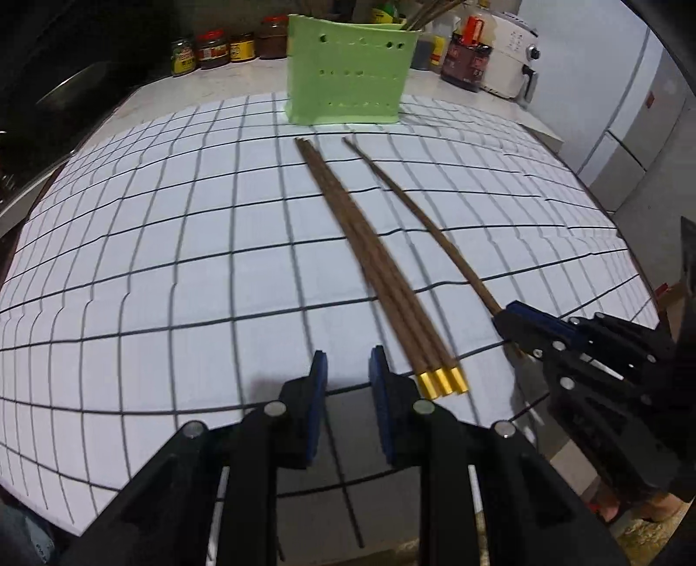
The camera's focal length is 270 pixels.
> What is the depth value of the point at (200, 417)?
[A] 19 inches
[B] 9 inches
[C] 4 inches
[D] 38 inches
C
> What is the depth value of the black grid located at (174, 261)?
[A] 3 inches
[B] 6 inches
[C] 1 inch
B
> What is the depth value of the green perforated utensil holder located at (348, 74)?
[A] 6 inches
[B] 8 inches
B
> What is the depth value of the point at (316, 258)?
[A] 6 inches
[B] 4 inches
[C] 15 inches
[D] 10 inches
A
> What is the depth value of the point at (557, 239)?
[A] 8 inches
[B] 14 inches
A
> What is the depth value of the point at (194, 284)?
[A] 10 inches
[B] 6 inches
B
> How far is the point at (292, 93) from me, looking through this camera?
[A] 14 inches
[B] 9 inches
B
